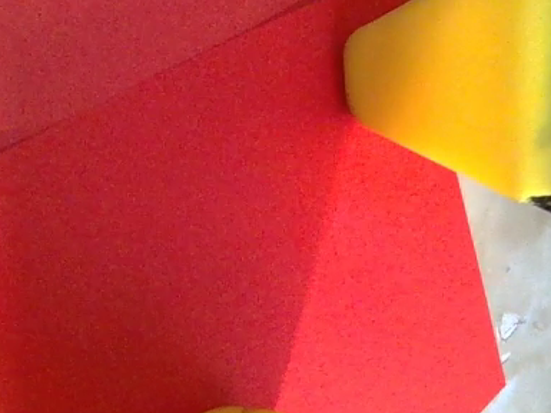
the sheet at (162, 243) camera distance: 8 centimeters
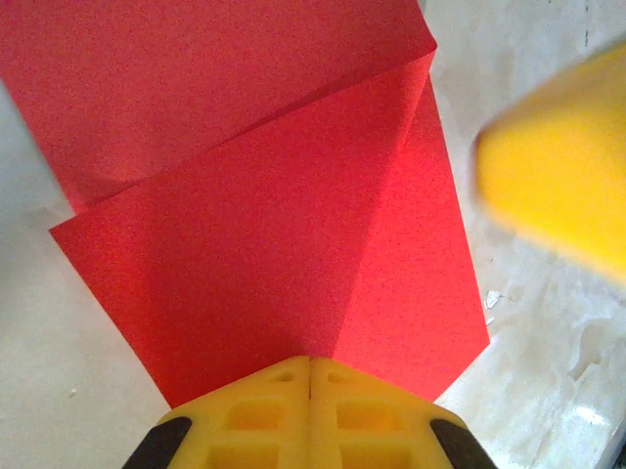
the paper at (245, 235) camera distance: 8 centimeters
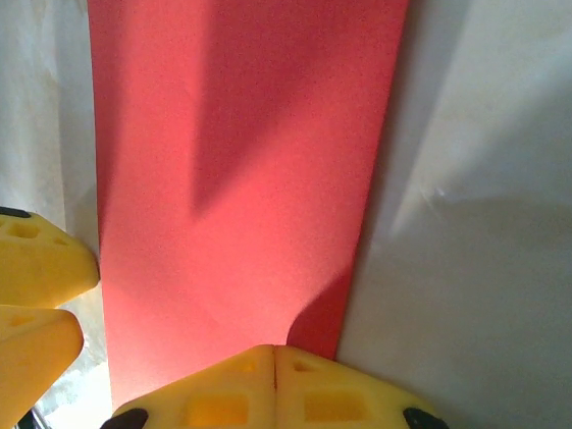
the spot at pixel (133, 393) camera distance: 16 centimeters
